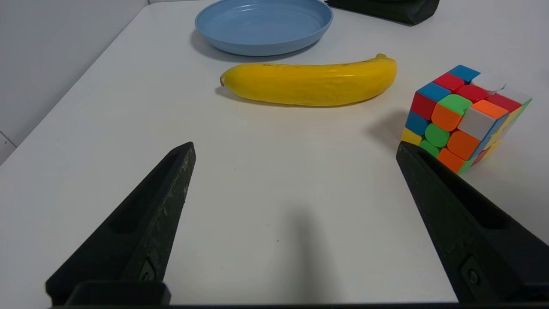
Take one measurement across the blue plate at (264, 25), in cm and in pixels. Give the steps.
Physical span ≈ 18.6 cm
Edge pixels: (195, 28), (328, 28)
Span in the image = 328 − 195 = 133 px
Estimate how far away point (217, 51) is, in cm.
38.9
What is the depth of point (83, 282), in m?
0.06
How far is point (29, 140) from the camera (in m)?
0.27
